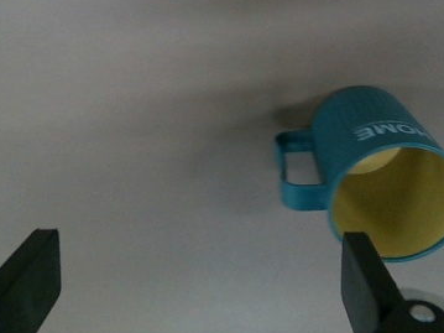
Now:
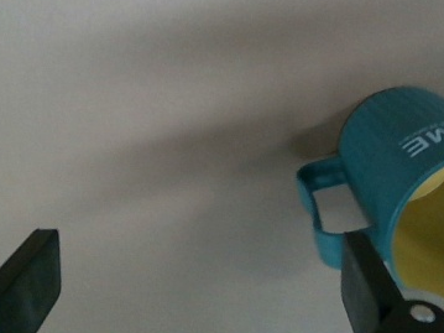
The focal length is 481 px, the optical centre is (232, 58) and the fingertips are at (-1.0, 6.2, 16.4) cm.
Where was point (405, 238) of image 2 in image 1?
[344, 197]
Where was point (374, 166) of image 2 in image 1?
[332, 142]
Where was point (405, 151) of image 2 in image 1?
[355, 136]
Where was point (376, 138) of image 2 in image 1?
[339, 122]
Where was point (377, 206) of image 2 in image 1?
[329, 170]
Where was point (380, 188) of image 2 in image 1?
[333, 159]
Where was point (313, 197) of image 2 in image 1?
[284, 157]
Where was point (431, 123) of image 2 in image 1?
[379, 119]
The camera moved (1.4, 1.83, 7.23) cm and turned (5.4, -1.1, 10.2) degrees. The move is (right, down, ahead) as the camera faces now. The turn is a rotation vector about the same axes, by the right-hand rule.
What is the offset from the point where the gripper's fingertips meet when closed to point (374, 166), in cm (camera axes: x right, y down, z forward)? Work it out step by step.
In image 1: (332, 142)
Lens distortion: small, but the point shifts too little to triangulate reliably
Estimated depth: about 22.5 cm
Right of the camera = (x - centre x) * depth / focal length = (374 - 232) * 22.5 / 481 = 6.6 cm
Down from the camera = (y - centre y) * depth / focal length = (166 - 58) * 22.5 / 481 = 5.1 cm
From the fingertips = (right, down, depth) - fingertips = (6.6, 5.1, 22.5) - (-1.0, 6.2, 16.4) = (7.6, -1.1, 6.1) cm
Between the fingers? no
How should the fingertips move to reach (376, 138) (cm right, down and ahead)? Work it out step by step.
In image 1: (339, 122)
Lens distortion: small
Without the rotation = (339, 122) rotated by (-5.4, 1.1, -10.2) degrees = (364, 148)
Disparity in x = 364 - 376 = -12 px
Pixels from centre = 364 - 232 = 132 px
Depth = (focal length * move right - pixels from centre * move ahead) / disparity = (481 * 1.4 - 132 * 7.23) / (-12) = (673.4 - 954.36) / (-12) = -280.96 / (-12) = 23.4 cm
Right of the camera = (x - centre x) * depth / focal length = (376 - 232) * 23.4 / 481 = 7.0 cm
Down from the camera = (y - centre y) * depth / focal length = (138 - 58) * 23.4 / 481 = 3.9 cm
From the fingertips = (right, down, depth) - fingertips = (7.0, 3.9, 23.4) - (-1.0, 6.2, 16.4) = (8.0, -2.3, 7.0) cm
Between the fingers? no
